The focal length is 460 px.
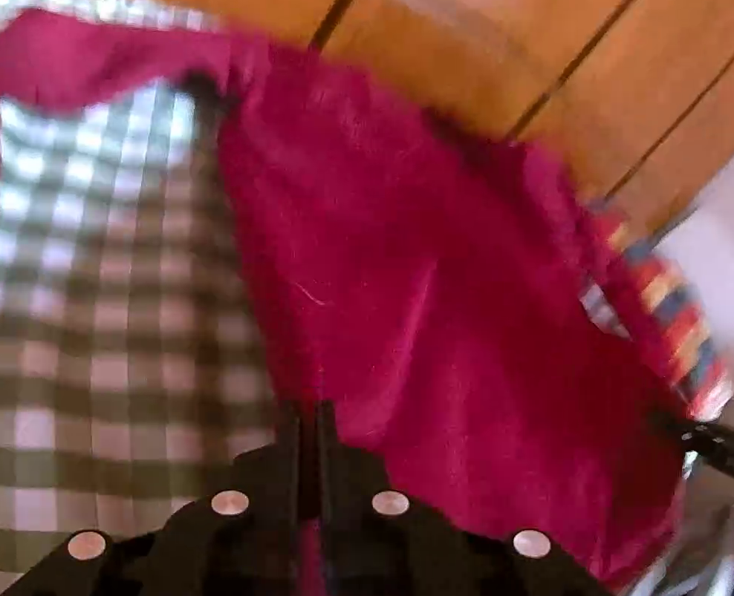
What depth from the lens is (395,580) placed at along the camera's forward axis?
6.4 centimetres

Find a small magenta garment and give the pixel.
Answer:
(376, 267)

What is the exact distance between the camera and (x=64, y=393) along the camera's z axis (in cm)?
12.4

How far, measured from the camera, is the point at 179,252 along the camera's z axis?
191mm

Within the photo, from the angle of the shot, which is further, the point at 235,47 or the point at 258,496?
the point at 235,47

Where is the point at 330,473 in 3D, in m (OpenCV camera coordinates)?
(-0.007, 0.035, 0.086)

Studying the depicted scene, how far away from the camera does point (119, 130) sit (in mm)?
215

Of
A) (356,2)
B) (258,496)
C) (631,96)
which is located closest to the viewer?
(258,496)

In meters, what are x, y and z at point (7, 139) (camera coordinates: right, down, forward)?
(-0.174, -0.081, 0.164)

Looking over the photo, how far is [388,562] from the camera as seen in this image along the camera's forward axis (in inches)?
2.64

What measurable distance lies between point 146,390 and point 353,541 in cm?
10.7

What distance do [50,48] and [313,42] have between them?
0.401 m

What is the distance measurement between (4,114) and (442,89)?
0.608 m

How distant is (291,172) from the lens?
256 mm

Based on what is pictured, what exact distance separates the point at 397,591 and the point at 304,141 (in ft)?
0.896

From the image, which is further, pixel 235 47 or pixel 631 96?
pixel 631 96

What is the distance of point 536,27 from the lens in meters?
0.582

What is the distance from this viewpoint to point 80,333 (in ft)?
0.462
